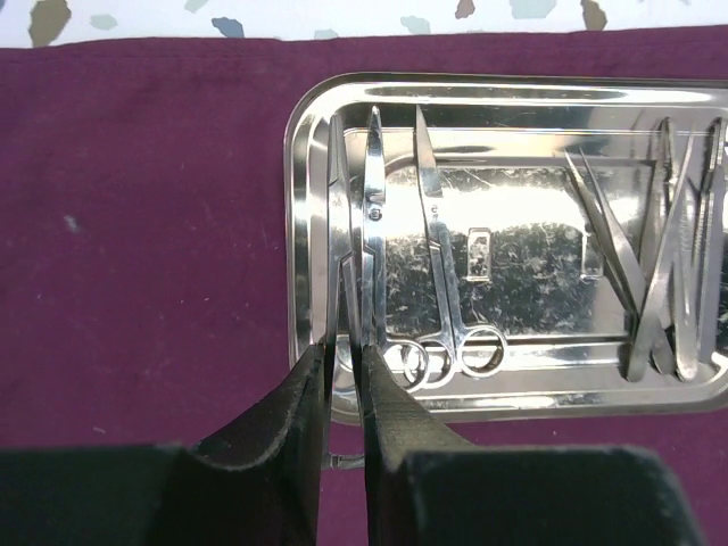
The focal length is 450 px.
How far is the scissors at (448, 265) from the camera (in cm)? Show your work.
Real size ≈ 12.9 cm
Opposite edges: (422, 113), (468, 374)
Size in the image = √((468 - 422)² + (374 - 113)²) = 265 px
Distance = focal length × real size / size in the image = 450 × 12.9 / 265 = 21.9 cm
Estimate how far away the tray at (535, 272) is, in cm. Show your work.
Real size ≈ 16.8 cm
Opposite edges: (506, 77), (506, 418)
Size in the image = 418 - 77 = 341 px
Distance = focal length × real size / size in the image = 450 × 16.8 / 341 = 22.2 cm
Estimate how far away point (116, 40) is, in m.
0.196
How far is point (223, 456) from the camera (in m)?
0.064
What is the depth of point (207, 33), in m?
0.201
